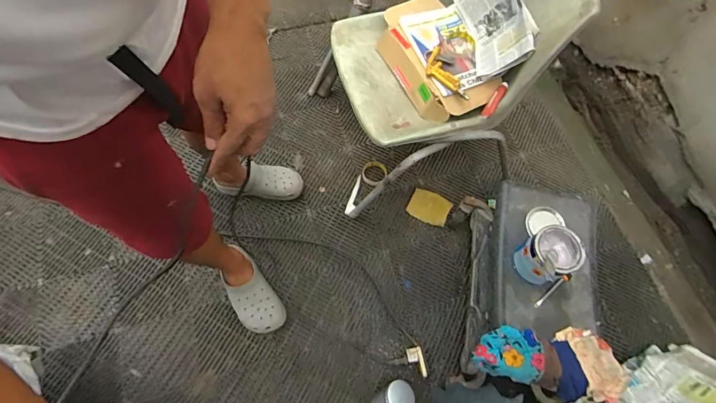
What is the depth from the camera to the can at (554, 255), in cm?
86.0
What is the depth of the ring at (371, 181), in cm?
132.8
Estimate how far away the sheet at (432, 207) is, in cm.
129.7
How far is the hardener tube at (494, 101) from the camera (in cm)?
101.6
